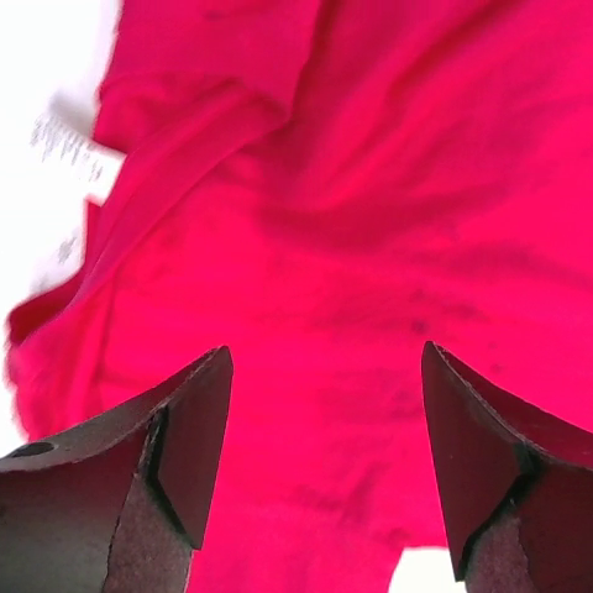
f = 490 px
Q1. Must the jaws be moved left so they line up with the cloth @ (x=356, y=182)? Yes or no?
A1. No.

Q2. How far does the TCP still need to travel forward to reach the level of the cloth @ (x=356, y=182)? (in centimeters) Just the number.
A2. 10.5

